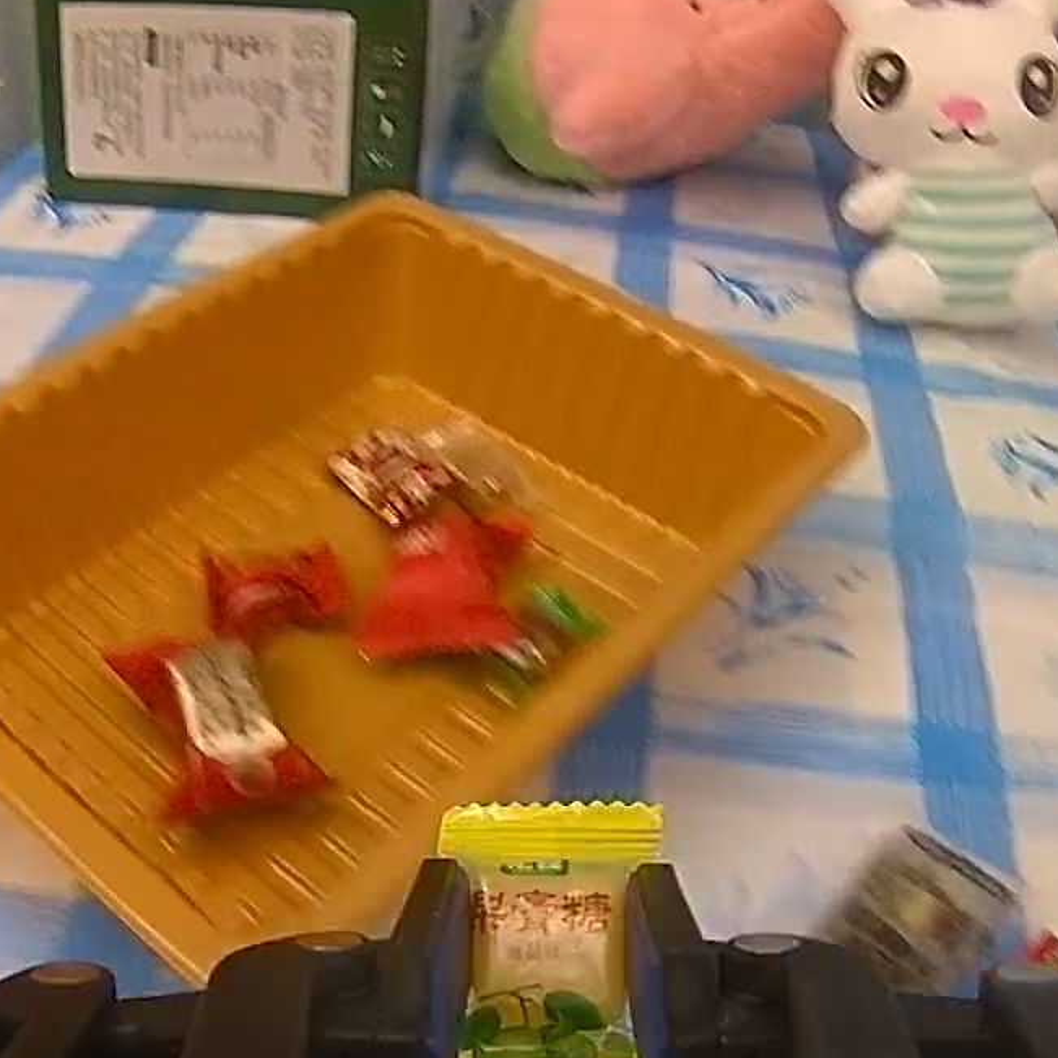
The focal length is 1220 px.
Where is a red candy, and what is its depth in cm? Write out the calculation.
Location: (255, 597)
Edge pixels: (207, 598), (346, 588)
Apparent size = sqrt((346 - 207)^2 + (598 - 588)^2) = 139 px
True size: about 4.5 cm
Depth = focal length * true size / apparent size = 1220 * 4.5 / 139 = 39.5 cm
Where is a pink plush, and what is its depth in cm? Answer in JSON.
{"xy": [644, 54], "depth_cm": 56.8}
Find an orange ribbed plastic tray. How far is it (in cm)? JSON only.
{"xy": [47, 524], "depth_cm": 37.2}
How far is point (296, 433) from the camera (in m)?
0.45
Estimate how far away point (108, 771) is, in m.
0.33
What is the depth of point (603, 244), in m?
0.59
